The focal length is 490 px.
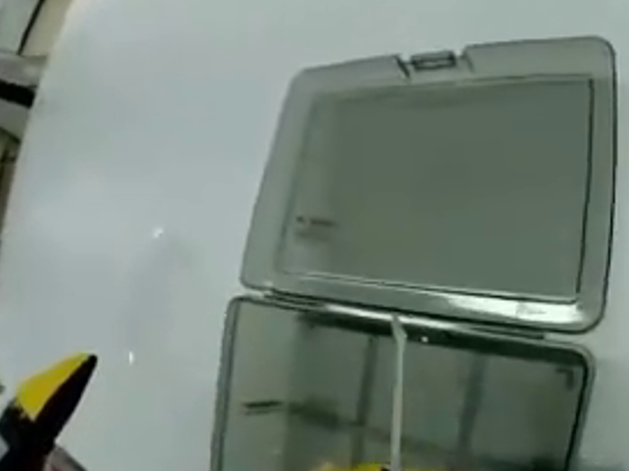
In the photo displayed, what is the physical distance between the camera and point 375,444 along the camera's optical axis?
0.216 m

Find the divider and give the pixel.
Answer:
[398,412]

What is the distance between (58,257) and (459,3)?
454mm

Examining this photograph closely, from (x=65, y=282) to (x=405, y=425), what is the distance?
0.390 metres

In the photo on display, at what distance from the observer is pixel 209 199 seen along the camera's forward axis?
0.327 metres

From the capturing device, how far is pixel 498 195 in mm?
180

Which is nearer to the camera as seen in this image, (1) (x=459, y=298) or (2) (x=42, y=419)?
(1) (x=459, y=298)

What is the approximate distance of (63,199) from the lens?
49.8 cm

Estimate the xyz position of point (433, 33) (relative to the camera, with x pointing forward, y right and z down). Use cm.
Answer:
(24.2, 6.1, -11.0)

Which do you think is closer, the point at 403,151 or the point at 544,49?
the point at 544,49

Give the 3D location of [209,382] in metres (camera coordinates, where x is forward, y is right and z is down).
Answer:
(0.296, -0.068, 0.091)

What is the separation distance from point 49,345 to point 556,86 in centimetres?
51.6

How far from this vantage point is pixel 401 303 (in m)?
0.183

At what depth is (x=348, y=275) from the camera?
21.0 centimetres

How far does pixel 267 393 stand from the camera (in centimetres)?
24.2

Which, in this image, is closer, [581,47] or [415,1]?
[581,47]

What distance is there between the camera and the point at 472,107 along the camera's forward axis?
19.3 centimetres

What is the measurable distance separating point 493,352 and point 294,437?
119mm
